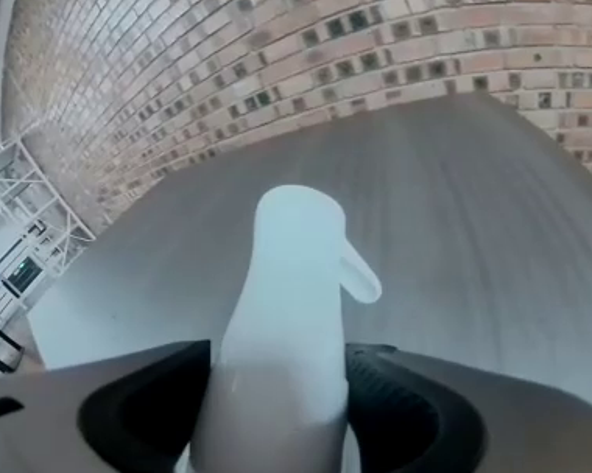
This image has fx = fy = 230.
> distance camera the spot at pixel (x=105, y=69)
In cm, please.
Estimated at 76.0 centimetres.
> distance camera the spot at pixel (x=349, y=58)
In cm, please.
Estimated at 56.6 centimetres.
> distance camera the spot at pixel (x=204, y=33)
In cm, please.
Estimated at 59.4 centimetres.
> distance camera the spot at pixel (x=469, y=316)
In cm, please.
Estimated at 14.5 centimetres.
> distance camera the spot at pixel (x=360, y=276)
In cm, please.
Estimated at 12.9 centimetres.
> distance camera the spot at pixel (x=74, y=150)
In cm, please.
Estimated at 130.9 centimetres.
